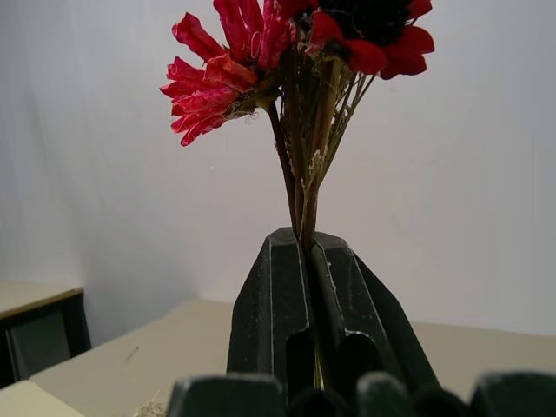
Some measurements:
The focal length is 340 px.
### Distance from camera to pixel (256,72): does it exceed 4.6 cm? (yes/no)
Yes

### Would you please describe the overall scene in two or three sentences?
A dark gripper is in front of a bunch of artificial-looking or dried flowers, with their stems running down between its jaws. Behind it are a beige surface and a plain, pale wall. Part of a piece of furniture with a light top and dark sides is visible at the left.

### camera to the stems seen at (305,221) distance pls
Roughly 8.9 cm from the viewpoint.

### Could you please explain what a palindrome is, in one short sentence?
A palindrome is a word or phrase that reads the same forwards and backwards.

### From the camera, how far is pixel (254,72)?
The camera is 8.9 cm from pixel (254,72).

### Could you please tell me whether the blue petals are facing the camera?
The petals are red, not blue.

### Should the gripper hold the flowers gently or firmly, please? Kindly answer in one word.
Gently

